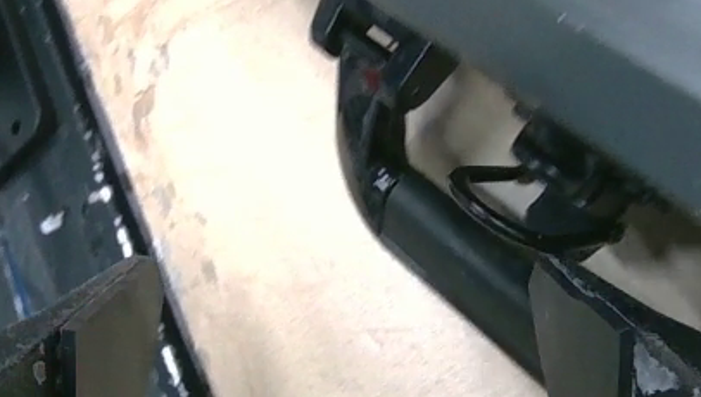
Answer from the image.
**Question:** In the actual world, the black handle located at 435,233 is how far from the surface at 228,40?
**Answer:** 12.0 centimeters

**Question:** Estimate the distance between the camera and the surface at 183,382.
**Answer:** 25.8 centimeters

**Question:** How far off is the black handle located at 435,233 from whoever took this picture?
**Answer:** 18.7 centimeters

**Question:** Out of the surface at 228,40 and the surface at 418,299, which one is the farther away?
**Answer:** the surface at 228,40

